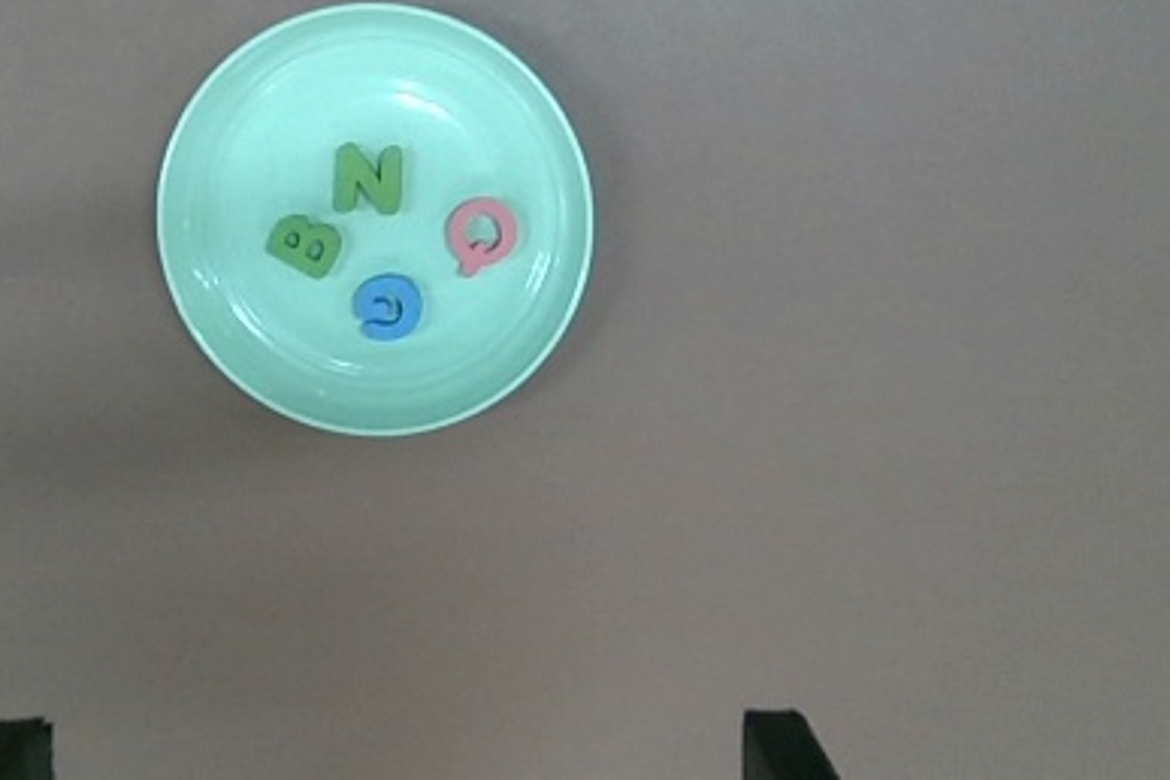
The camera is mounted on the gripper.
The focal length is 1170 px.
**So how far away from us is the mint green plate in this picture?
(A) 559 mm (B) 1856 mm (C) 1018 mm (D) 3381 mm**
(A)

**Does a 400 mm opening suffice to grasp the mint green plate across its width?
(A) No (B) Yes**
(B)

